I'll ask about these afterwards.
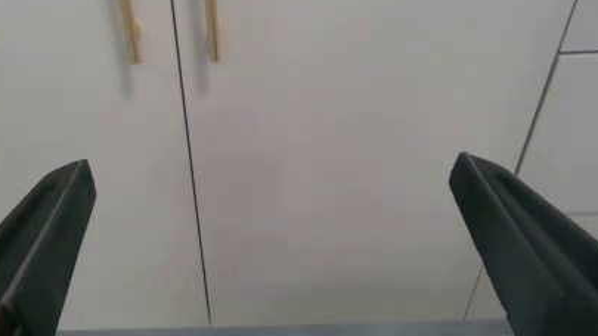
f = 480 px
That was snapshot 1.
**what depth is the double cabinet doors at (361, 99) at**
54.8 cm

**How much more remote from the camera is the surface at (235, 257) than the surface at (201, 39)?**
17.1 cm

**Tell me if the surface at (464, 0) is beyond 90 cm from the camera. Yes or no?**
no

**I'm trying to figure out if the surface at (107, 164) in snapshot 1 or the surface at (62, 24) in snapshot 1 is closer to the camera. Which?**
the surface at (62, 24) in snapshot 1

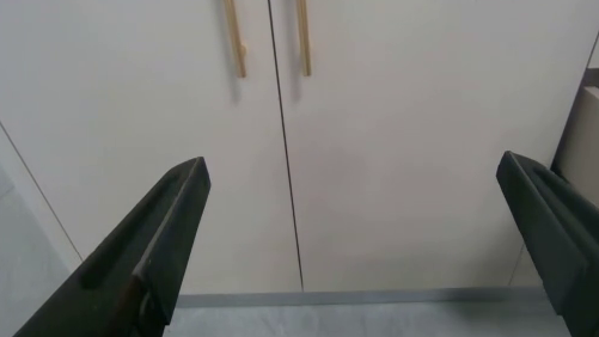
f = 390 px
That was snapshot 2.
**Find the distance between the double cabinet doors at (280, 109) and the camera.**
53.4 cm

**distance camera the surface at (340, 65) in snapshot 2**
49.4 cm

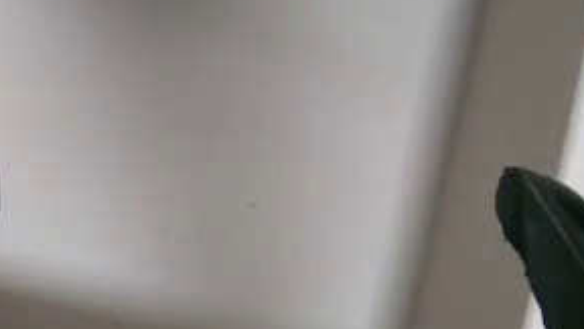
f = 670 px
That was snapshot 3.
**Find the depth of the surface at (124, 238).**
41.6 cm

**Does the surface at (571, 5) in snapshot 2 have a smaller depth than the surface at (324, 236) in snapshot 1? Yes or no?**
yes

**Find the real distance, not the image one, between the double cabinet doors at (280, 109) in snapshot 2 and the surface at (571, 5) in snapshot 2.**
37.3 cm

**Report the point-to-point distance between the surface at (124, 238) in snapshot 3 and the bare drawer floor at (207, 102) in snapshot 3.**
10.4 cm

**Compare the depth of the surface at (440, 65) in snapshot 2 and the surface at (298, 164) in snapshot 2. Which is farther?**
the surface at (298, 164) in snapshot 2

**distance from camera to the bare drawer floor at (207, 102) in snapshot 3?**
43.3 cm

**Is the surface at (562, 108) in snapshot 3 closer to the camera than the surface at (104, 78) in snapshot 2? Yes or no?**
yes

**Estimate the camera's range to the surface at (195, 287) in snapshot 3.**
42.0 cm

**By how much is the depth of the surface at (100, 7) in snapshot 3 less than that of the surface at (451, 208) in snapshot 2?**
19.4 cm

